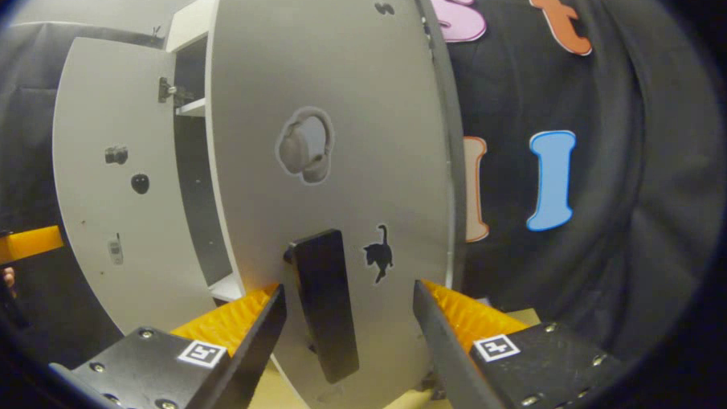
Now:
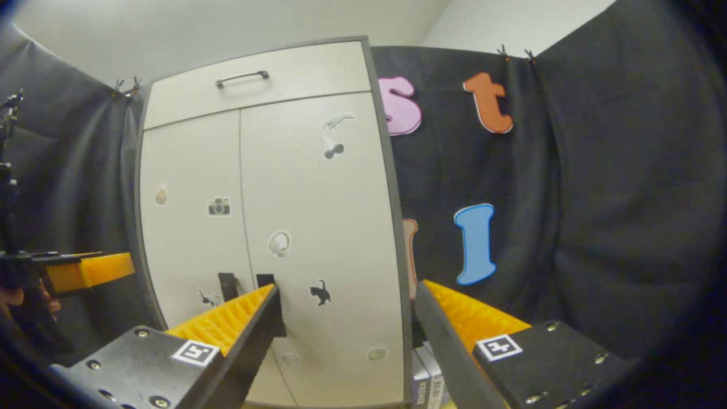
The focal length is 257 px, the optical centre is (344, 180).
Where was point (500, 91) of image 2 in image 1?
[572, 13]
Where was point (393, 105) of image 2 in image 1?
[449, 12]
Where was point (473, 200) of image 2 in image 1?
[552, 124]
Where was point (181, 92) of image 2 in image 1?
[198, 13]
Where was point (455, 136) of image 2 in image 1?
[527, 50]
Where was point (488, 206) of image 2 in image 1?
[569, 135]
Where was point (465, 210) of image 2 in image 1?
[543, 135]
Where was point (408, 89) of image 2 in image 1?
out of view
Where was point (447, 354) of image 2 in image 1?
on the gripper
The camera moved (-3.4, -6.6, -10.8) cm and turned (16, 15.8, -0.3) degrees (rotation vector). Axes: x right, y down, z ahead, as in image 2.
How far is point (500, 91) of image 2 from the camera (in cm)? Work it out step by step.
Match in image 1: (572, 13)
Lens distortion: too large to triangulate
Depth ≈ 81.5 cm
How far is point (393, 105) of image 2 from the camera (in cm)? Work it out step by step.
Match in image 1: (449, 12)
Lens distortion: too large to triangulate
Depth ≈ 79.4 cm
